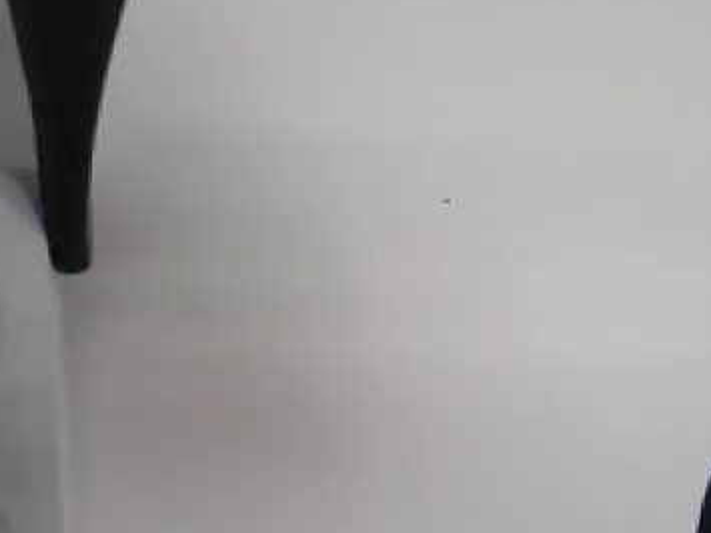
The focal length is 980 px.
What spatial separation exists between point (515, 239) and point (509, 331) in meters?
0.023

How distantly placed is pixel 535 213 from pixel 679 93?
54mm

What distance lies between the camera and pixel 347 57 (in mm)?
241

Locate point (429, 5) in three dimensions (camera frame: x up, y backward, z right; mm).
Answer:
(65, -252, 18)

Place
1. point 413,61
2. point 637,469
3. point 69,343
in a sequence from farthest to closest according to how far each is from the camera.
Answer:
point 413,61
point 637,469
point 69,343

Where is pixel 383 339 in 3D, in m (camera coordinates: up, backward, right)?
(-0.016, -0.219, 0.006)

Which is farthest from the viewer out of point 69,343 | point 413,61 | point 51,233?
point 413,61

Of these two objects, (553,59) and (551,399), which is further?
(553,59)

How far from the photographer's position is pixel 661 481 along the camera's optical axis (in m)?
0.223

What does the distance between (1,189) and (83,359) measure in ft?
0.132

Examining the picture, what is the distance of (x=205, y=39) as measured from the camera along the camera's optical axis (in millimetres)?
234

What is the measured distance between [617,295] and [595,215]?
20 millimetres

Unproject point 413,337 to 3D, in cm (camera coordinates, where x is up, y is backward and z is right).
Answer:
(-1.6, -22.1, 1.3)

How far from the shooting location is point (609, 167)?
0.812 ft

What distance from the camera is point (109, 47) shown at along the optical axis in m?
0.159

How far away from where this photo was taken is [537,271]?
23.4 cm

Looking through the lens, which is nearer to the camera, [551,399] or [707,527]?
[707,527]

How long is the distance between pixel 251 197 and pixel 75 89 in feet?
0.223

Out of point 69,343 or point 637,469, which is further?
point 637,469

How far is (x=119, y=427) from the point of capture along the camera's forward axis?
19.9 cm

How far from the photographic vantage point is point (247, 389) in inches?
8.19

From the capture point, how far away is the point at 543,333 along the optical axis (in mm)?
229

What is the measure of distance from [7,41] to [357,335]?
0.103 meters
